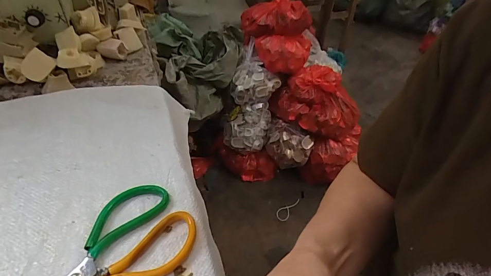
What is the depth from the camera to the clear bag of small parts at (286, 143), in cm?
123.9
